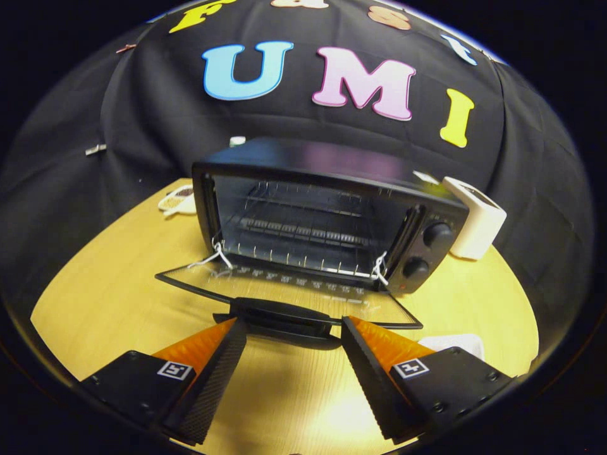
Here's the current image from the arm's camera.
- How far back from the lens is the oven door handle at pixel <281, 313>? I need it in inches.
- 5.5 inches
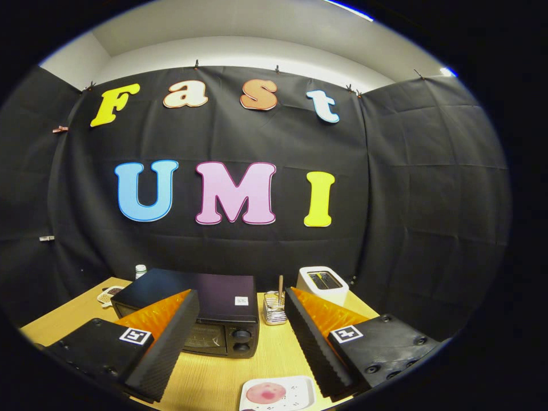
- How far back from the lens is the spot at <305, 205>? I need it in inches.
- 36.1 inches
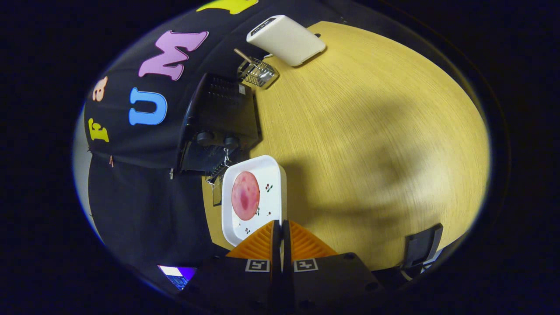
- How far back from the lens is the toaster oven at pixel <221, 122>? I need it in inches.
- 10.9 inches
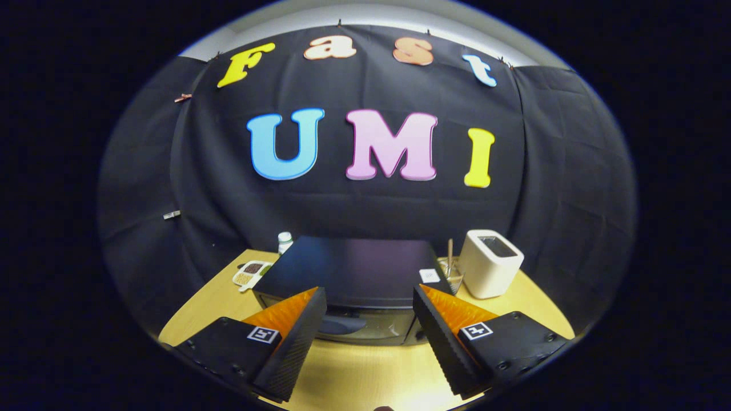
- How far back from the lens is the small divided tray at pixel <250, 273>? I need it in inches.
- 19.6 inches
